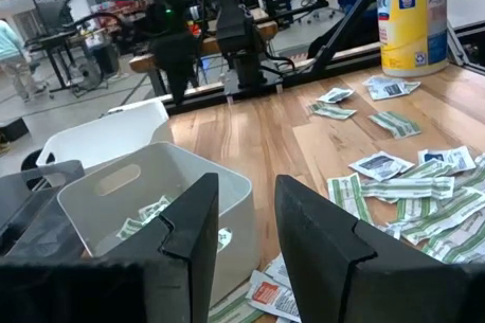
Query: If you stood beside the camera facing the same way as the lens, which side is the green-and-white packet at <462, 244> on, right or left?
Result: right
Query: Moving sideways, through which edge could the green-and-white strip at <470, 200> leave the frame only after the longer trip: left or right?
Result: left
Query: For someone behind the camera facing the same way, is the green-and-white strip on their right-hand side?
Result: yes
